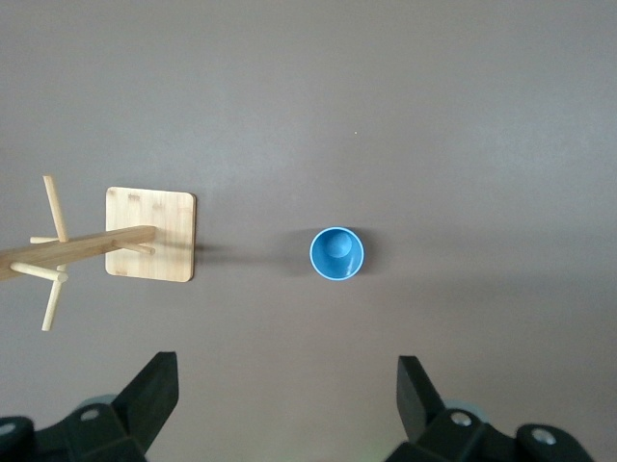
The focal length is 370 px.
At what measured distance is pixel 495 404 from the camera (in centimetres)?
66.2

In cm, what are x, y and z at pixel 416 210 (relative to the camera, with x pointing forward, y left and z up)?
(63.6, -17.9, 4.2)

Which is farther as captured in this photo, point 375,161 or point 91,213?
point 91,213

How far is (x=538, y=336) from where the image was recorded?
2.113ft

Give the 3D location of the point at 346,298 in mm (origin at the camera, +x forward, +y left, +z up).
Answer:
(662, -62, -113)

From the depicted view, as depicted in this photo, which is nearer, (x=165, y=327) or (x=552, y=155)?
(x=552, y=155)

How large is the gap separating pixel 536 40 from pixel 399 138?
0.857ft

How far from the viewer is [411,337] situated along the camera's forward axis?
660mm

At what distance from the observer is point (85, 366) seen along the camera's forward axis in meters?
0.714

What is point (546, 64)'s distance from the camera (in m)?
0.595

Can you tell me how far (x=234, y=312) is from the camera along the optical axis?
26.76 inches

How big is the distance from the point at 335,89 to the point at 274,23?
151mm

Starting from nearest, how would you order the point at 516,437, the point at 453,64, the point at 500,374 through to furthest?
the point at 516,437
the point at 453,64
the point at 500,374

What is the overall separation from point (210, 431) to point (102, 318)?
298mm

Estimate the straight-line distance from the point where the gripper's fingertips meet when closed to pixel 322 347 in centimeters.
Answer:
53.1

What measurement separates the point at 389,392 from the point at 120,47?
2.539 ft

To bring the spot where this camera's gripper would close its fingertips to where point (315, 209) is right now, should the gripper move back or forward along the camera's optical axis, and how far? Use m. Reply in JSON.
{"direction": "forward", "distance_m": 0.484}

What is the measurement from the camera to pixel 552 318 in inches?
25.14

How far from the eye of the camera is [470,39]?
1.965 ft

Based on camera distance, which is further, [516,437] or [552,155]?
[552,155]

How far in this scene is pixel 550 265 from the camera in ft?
2.065

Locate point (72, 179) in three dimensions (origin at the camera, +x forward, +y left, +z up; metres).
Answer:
(0.675, 0.435, 0.102)

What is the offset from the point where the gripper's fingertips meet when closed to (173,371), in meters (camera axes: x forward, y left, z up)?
(-0.016, 0.045, 0.008)

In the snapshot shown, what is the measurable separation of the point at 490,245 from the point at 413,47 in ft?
1.163

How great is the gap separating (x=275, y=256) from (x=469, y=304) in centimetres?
35.0

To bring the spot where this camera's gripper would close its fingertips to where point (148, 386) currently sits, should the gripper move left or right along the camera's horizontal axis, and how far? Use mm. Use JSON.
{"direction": "left", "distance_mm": 45}

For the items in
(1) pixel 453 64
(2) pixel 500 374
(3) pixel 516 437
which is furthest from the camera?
(2) pixel 500 374
